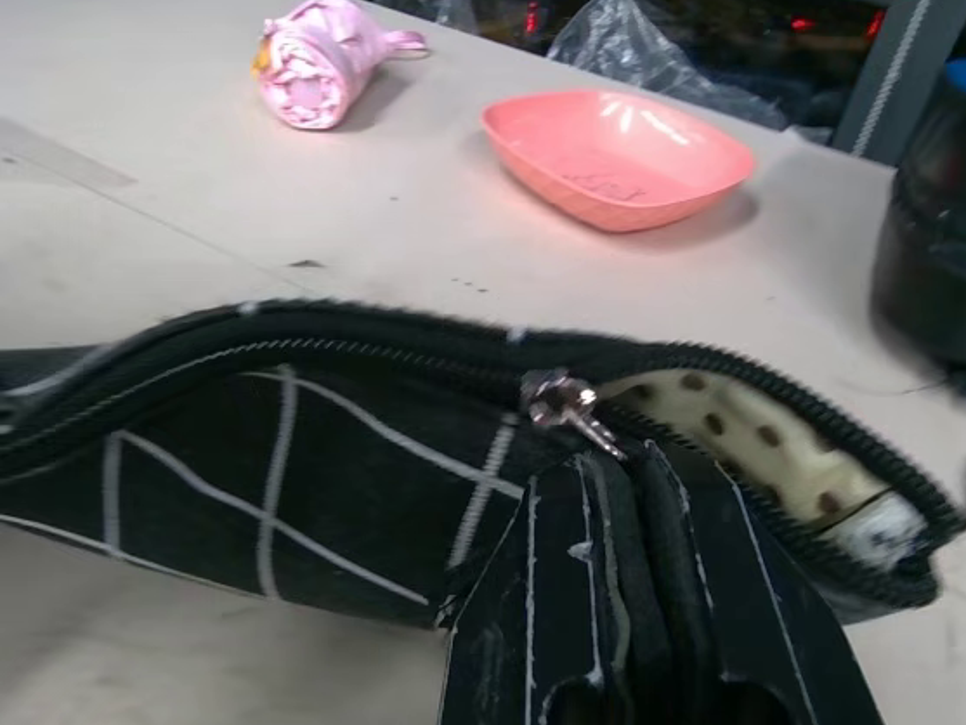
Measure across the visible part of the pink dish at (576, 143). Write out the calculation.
Actual size ≈ 14.0 cm
Edge pixels: (487, 108), (716, 200)
Size in pixels = √((716 - 487)² + (200 - 108)²) = 247 px
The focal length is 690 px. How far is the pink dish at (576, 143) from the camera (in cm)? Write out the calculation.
Distance from the camera = focal length · actual size / size in pixels = 690 · 14.0 / 247 = 39.1 cm
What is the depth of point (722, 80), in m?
0.851
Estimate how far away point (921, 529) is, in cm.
9.9
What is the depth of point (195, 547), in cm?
13.8
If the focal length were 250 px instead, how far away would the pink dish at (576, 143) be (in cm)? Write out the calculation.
Distance from the camera = focal length · actual size / size in pixels = 250 · 14.0 / 247 = 14.2 cm
